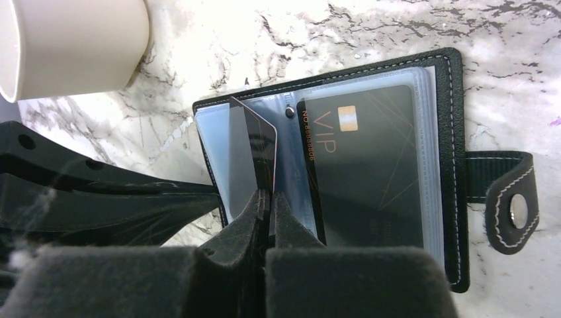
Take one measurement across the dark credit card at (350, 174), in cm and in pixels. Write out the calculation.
Actual span ≈ 5.3 cm
Edges: (309, 181), (417, 165)
Span in the image = √((417 − 309)² + (181 − 165)²) = 109 px
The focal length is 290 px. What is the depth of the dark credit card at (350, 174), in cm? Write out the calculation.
Depth = focal length × actual span ÷ span in the image = 290 × 5.3 ÷ 109 = 14.1 cm
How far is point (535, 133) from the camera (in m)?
0.099
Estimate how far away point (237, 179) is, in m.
0.170
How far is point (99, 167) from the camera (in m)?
0.158
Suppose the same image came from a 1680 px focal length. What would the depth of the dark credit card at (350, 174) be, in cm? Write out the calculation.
Depth = focal length × actual span ÷ span in the image = 1680 × 5.3 ÷ 109 = 81.7 cm
